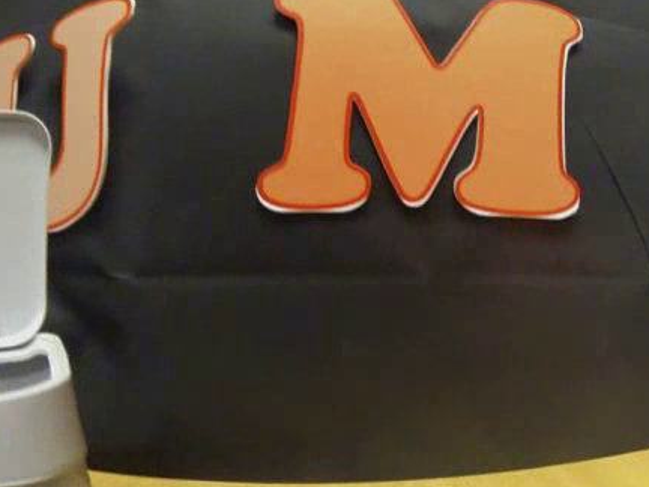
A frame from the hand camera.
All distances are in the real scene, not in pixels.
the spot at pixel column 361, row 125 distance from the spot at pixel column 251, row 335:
30.1 centimeters.
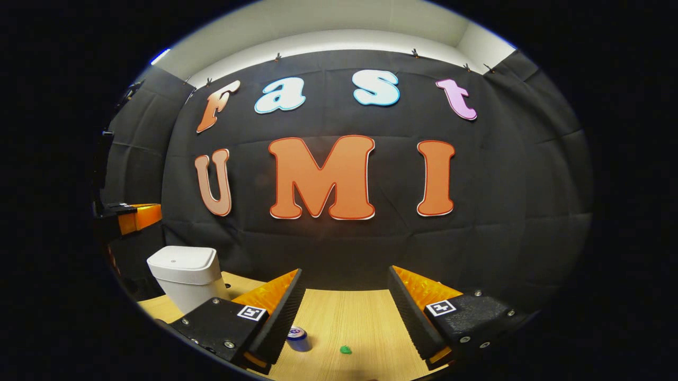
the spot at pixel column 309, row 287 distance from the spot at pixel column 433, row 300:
67.6 centimeters.
